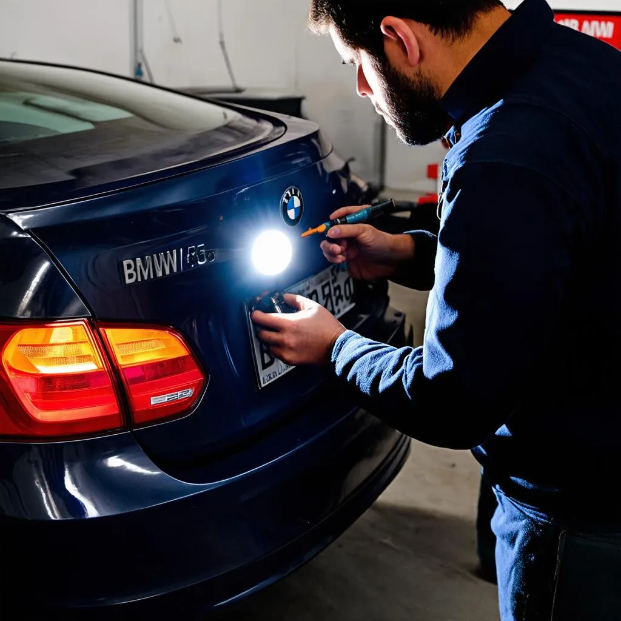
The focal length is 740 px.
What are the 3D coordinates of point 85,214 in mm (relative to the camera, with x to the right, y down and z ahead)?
(-371, -157, 1226)

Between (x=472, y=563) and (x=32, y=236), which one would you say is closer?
(x=32, y=236)

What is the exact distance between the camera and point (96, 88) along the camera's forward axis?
6.79 ft

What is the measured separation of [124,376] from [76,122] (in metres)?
0.83

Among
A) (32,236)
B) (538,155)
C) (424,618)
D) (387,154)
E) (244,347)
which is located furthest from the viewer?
(387,154)

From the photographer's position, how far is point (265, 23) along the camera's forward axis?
6.32 m

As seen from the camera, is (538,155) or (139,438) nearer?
(538,155)

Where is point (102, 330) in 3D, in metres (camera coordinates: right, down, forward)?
(-0.34, 0.03, 1.23)

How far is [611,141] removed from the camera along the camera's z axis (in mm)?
992

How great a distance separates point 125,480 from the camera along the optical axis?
4.05 ft

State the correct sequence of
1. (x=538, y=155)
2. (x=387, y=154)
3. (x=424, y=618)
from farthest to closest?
(x=387, y=154) > (x=424, y=618) > (x=538, y=155)

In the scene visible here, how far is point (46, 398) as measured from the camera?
1228mm

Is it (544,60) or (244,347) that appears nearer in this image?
(544,60)

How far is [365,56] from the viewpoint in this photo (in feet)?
3.61

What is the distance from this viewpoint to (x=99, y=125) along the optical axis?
5.90ft

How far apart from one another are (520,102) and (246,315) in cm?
65

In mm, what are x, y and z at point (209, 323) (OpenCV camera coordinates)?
(-183, 24, 1350)

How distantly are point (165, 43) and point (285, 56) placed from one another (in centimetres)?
108

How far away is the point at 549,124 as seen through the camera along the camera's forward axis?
0.95 meters

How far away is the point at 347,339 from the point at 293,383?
0.31 metres

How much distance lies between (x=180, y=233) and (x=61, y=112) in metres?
0.78

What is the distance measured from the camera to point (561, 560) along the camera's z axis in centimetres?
118

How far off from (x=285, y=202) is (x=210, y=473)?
55 cm
